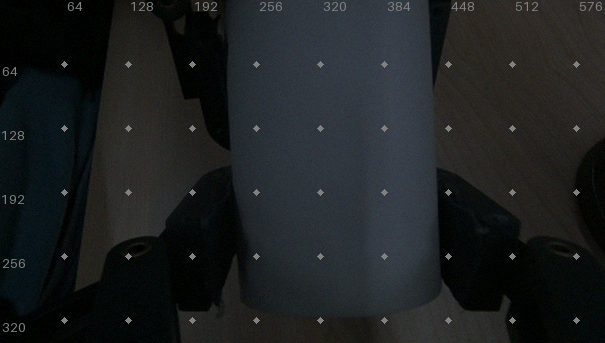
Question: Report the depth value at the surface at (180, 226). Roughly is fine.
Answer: It's about 7 cm away.

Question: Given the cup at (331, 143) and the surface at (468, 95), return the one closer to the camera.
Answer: The cup at (331, 143) is closest.

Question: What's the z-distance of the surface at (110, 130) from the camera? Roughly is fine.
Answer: Close to 21 cm.

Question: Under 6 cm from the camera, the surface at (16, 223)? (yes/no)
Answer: no

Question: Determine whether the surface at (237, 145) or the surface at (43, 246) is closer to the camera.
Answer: That's the surface at (237, 145).

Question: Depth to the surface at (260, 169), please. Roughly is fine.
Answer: Approximately 7 cm.

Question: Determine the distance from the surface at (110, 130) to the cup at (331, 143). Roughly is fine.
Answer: About 20 cm.

